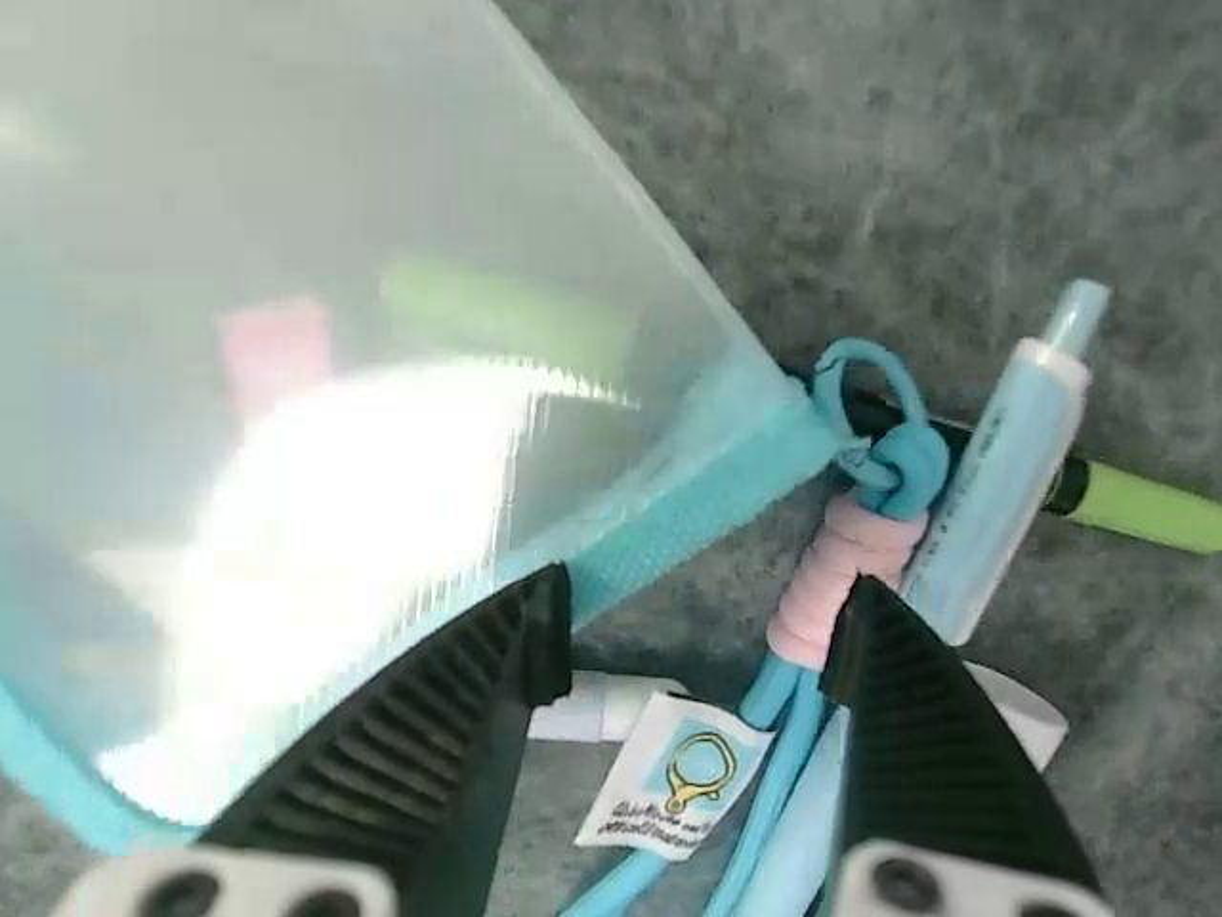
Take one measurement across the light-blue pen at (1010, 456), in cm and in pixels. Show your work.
Physical span: about 1.3 cm
Opposite edges: (973, 438), (1051, 477)
Apparent span = sqrt((1051 - 973)^2 + (477 - 438)^2) = 87 px
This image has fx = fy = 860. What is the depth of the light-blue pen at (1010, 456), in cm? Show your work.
Distance = focal length * physical span / apparent span = 860 * 1.3 / 87 = 12.9 cm
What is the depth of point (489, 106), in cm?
14.0
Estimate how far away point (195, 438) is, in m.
0.150
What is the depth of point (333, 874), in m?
0.073
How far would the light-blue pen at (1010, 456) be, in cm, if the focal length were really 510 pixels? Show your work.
Distance = focal length * physical span / apparent span = 510 * 1.3 / 87 = 7.6 cm
